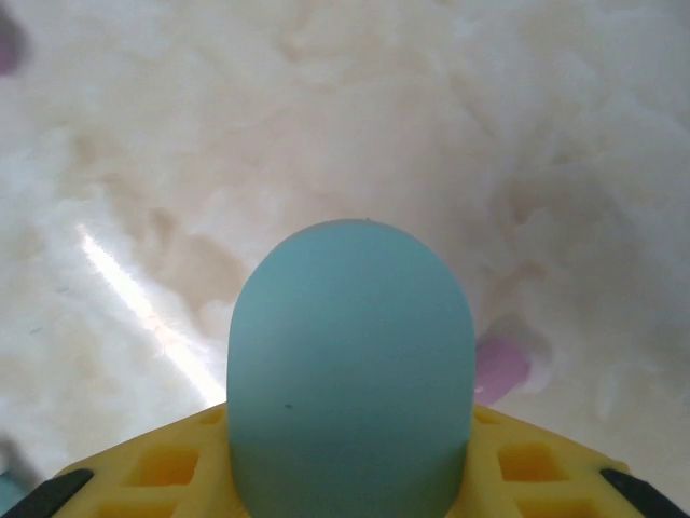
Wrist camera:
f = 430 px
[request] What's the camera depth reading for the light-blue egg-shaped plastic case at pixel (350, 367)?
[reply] Roughly 65 mm.
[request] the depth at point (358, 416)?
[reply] Roughly 66 mm.
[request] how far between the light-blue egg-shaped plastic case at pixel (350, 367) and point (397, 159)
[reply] Roughly 85 mm.
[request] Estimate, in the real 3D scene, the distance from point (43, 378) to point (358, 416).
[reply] Roughly 144 mm.
